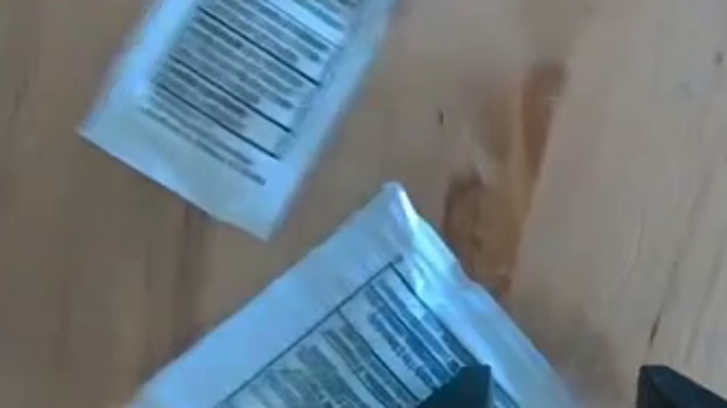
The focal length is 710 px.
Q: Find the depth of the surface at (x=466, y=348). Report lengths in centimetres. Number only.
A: 10.8
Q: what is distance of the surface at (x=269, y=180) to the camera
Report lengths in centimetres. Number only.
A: 11.2
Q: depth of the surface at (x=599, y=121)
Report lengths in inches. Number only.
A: 4.1
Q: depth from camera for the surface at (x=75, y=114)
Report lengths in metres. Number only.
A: 0.117
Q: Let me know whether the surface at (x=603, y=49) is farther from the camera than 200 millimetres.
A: Nope.
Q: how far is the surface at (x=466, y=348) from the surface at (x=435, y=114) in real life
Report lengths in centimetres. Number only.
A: 3.6
